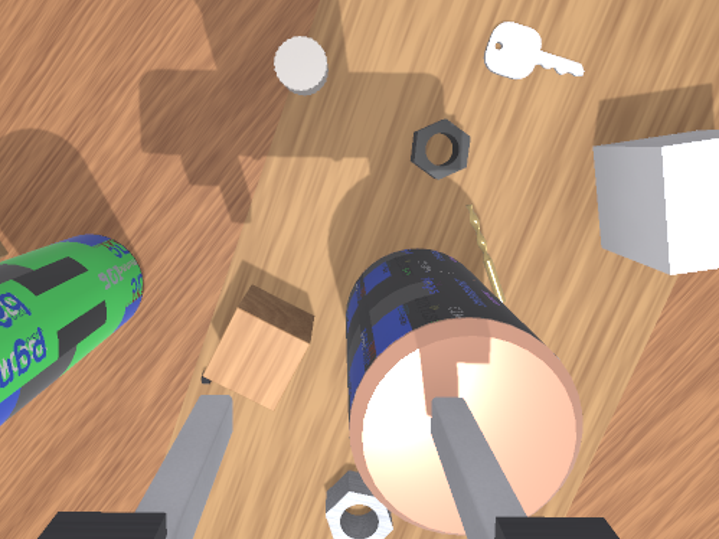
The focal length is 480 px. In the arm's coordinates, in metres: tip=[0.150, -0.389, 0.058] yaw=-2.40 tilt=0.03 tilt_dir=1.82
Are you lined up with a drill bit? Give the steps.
Drill bit: at (487, 257)
Going straight down, the gripper lands at: (335, 294)
Offset right in the image ≈ 0.079 m
Offset up in the image ≈ 0.023 m
Image right, in the arm's axes = (cos(yaw), sin(yaw)) = (cos(-2.40), sin(-2.40)) = (-0.737, -0.675)
Image up, in the arm's axes = (-sin(yaw), cos(yaw)) = (0.675, -0.737)
Move = offset right × image right + offset up × image up = 0.079 × (-0.737, -0.675) + 0.023 × (0.675, -0.737) = (-0.043, -0.070) m
New position = tip + move = (0.150, -0.389) + (-0.043, -0.070) = (0.107, -0.459) m
Distance to move = √((-0.043)² + (-0.070)²) = 0.082 m
Lined up (within 0.02 m)? 0.082 ≥ 0.02, so no
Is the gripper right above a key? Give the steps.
Key: at (522, 54)
Going straight down, the gripper lands at: (335, 294)
Offset right in the image ≈ 0.090 m
Offset up in the image ≈ 0.125 m
Image right, in the arm's axes = (cos(yaw), sin(yaw)) = (cos(-2.40), sin(-2.40)) = (-0.737, -0.675)
Image up, in the arm's axes = (-sin(yaw), cos(yaw)) = (0.675, -0.737)
Move = offset right × image right + offset up × image up = 0.090 × (-0.737, -0.675) + 0.125 × (0.675, -0.737) = (0.018, -0.153) m
New position = tip + move = (0.150, -0.389) + (0.018, -0.153) = (0.168, -0.542) m
Distance to move = √(0.018² + (-0.153)²) = 0.154 m
Lined up (within 0.02 m)? 0.154 ≥ 0.02, so no
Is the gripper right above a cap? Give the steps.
Cap: at (301, 65)
Going straight down, the gripper lands at: (335, 294)
Offset right in the image ≈ -0.016 m
Offset up in the image ≈ 0.115 m
Image right, in the arm's axes = (cos(yaw), sin(yaw)) = (cos(-2.40), sin(-2.40)) = (-0.737, -0.675)
Image up, in the arm's axes = (-sin(yaw), cos(yaw)) = (0.675, -0.737)
Move = offset right × image right + offset up × image up = -0.016 × (-0.737, -0.675) + 0.115 × (0.675, -0.737) = (0.089, -0.074) m
New position = tip + move = (0.150, -0.389) + (0.089, -0.074) = (0.239, -0.463) m
Distance to move = √(0.089² + (-0.074)²) = 0.116 m
Lined up (within 0.02 m)? 0.116 ≥ 0.02, so no
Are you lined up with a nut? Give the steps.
Nut: at (457, 149)
Going straight down, the gripper lands at: (335, 294)
Offset right in the image ≈ 0.059 m
Offset up in the image ≈ 0.078 m
Image right, in the arm's axes = (cos(yaw), sin(yaw)) = (cos(-2.40), sin(-2.40)) = (-0.737, -0.675)
Image up, in the arm's axes = (-sin(yaw), cos(yaw)) = (0.675, -0.737)
Move = offset right × image right + offset up × image up = 0.059 × (-0.737, -0.675) + 0.078 × (0.675, -0.737) = (0.009, -0.097) m
New position = tip + move = (0.150, -0.389) + (0.009, -0.097) = (0.159, -0.486) m
Distance to move = √(0.009² + (-0.097)²) = 0.097 m
Lined up (within 0.02 m)? 0.097 ≥ 0.02, so no
